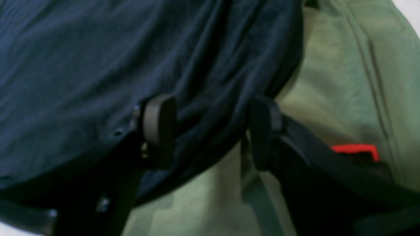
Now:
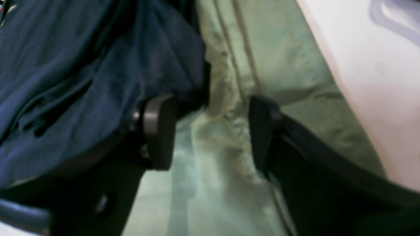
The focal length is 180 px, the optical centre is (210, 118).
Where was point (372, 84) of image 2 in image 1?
out of view
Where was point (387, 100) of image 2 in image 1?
out of view
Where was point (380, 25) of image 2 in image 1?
out of view
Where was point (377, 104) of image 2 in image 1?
out of view
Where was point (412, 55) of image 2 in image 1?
out of view
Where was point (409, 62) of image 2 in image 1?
out of view
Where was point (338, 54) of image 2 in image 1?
out of view
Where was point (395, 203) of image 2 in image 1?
on the gripper
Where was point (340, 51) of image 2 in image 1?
out of view
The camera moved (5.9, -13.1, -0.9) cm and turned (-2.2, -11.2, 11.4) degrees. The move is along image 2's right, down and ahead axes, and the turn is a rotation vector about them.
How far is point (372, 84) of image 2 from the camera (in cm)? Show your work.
Match in image 1: out of view, so can't triangulate
Estimated depth ≈ 10.4 cm
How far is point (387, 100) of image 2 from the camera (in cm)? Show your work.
Match in image 1: out of view, so can't triangulate
Estimated depth ≈ 10.0 cm
